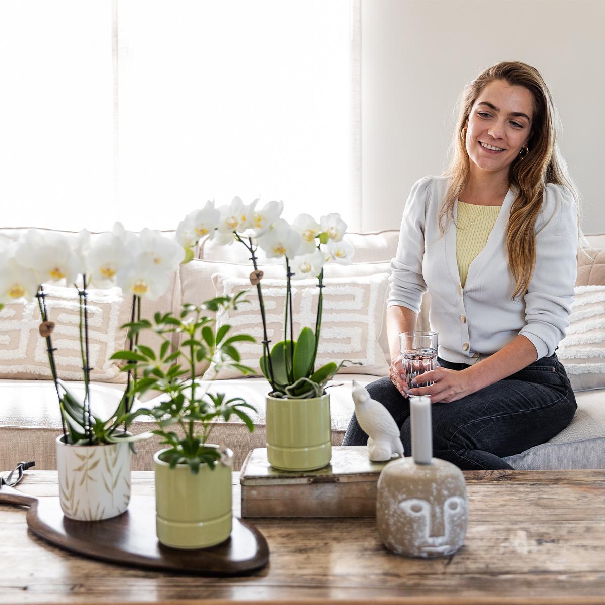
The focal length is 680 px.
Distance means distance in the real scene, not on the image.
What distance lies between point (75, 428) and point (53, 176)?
2435 millimetres

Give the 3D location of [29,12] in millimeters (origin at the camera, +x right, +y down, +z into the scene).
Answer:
(-1247, -1327, 3100)

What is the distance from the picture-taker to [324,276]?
2432mm

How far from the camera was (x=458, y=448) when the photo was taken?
1.56 metres

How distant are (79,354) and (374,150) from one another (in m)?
1.64

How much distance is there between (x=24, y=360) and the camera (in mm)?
2260

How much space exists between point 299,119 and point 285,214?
44cm

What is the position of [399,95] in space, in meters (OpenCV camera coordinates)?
(0.44, -0.94, 3.08)

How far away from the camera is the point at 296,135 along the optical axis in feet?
10.1

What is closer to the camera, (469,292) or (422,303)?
(469,292)

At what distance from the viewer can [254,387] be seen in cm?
208

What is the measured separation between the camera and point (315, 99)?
307 centimetres

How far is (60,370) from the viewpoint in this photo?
228 centimetres

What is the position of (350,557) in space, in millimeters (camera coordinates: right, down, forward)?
(66, 347, 921)

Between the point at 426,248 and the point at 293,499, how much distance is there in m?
1.06

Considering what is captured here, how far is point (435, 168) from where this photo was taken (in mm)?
3086

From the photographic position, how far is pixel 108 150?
3111mm

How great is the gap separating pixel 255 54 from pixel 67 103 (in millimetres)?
893

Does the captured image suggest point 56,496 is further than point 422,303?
No

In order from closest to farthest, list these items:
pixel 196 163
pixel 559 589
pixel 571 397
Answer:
1. pixel 559 589
2. pixel 571 397
3. pixel 196 163

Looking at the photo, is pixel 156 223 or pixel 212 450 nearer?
pixel 212 450

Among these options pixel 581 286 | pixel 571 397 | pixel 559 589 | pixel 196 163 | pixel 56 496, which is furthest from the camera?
pixel 196 163

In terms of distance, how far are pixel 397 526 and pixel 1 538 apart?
1.92 feet
